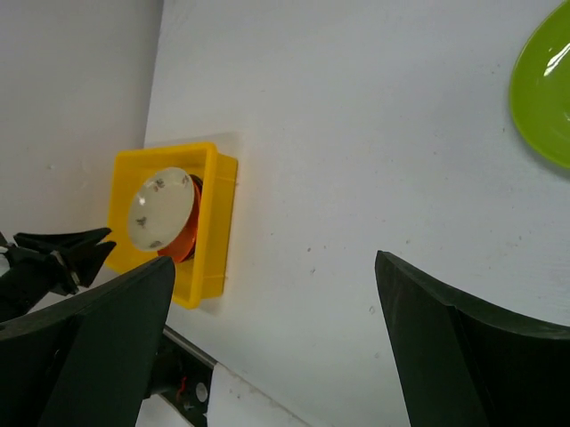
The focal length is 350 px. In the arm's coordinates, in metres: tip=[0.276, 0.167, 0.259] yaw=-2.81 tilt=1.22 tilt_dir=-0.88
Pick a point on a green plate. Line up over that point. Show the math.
Green plate: pixel (541, 75)
Spot straight below the gripper: (462, 273)
Gap right in the picture ≈ 0.081 m
Gap up in the picture ≈ 0.152 m
Picture right, in the arm's axes = (cos(yaw), sin(yaw)) = (cos(-2.81), sin(-2.81)) = (-0.946, -0.326)
Picture up, in the arm's axes = (-sin(yaw), cos(yaw)) = (0.326, -0.946)
Move = gap right × picture right + gap up × picture up = 0.081 × (-0.946, -0.326) + 0.152 × (0.326, -0.946) = (-0.027, -0.170) m
Target = tip + move = (0.276, 0.167) + (-0.027, -0.170) = (0.249, -0.003) m
Distance to move = √((-0.027)² + (-0.170)²) = 0.172 m
Lined up to begin with (within 0.02 m)? 0.172 ≥ 0.02, so no
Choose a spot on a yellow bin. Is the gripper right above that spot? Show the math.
Yellow bin: pixel (200, 275)
Spot straight below the gripper: (462, 273)
Gap right in the picture ≈ -0.331 m
Gap up in the picture ≈ 0.008 m
Picture right, in the arm's axes = (cos(yaw), sin(yaw)) = (cos(-2.81), sin(-2.81)) = (-0.946, -0.326)
Picture up, in the arm's axes = (-sin(yaw), cos(yaw)) = (0.326, -0.946)
Move = gap right × picture right + gap up × picture up = -0.331 × (-0.946, -0.326) + 0.008 × (0.326, -0.946) = (0.316, 0.100) m
Target = tip + move = (0.276, 0.167) + (0.316, 0.100) = (0.592, 0.267) m
Distance to move = √(0.316² + 0.100²) = 0.331 m
Lined up (within 0.02 m)? 0.331 ≥ 0.02, so no
